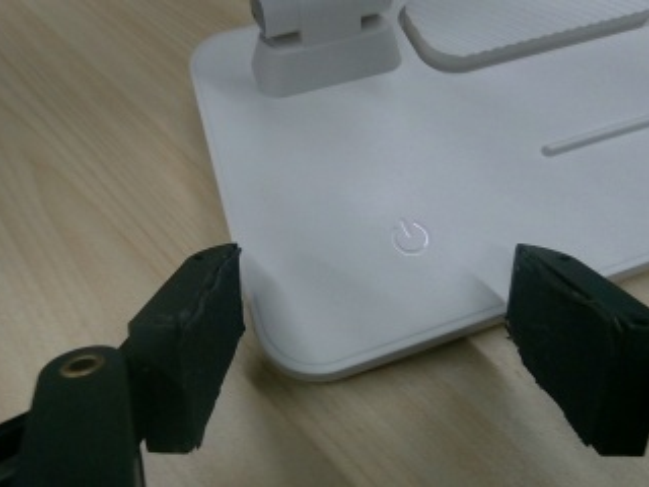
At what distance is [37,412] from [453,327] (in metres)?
0.085

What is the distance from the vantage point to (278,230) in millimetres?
112

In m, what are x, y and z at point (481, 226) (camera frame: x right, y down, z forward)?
(0.040, -0.004, 0.111)

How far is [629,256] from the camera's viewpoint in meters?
0.114

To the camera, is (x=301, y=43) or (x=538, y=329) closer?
(x=538, y=329)

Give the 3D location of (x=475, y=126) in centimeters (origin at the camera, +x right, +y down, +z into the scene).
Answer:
(4.8, -3.7, 13.7)

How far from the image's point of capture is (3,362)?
0.115 meters

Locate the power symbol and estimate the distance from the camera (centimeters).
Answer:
[410,236], 10.9 centimeters

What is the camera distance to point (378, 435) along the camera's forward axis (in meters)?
0.102

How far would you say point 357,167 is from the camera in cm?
12.6

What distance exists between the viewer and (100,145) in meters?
0.152

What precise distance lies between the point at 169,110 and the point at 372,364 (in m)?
0.115

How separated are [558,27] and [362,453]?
0.161 metres

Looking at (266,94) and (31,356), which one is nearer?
(31,356)

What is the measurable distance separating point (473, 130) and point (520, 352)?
0.071m

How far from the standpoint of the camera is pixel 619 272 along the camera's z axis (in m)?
0.107

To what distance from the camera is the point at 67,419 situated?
0.176 feet

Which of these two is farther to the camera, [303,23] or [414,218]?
[303,23]
